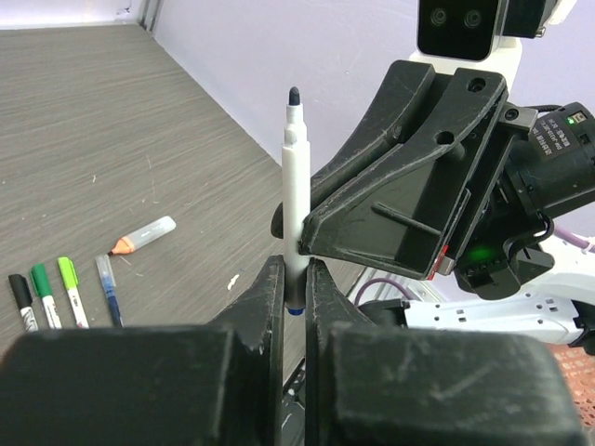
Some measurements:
How far is the spot at (288, 49) from me, looking through this camera (inches)? A rough figure will do. Tell me briefly. It's about 27 inches away.
Distance of the spot at (41, 146) from camera < 10 inches? No.
Say the depth of the spot at (316, 42). (in inches) A rough figure will do. Tell me briefly. Approximately 26 inches.
Is the spot at (552, 193) out past 20 inches from the camera? No.
Guess how far the spot at (401, 103) is from the lens. (in inches) A rough figure will do. Tell me briefly. Somewhere near 7 inches.
How far away does the spot at (259, 177) sit from the point where this was shot (inches)? A rough figure will do. Tell me briefly. 28 inches or so.
What's the depth of the spot at (241, 129) in this frame (inches)? A rough figure will do. Tell me briefly. About 30 inches from the camera.
Tell me how far it is between the spot at (401, 103) and the spot at (288, 49). (in inches) A rough figure will do. Tell me briefly. I get 23 inches.
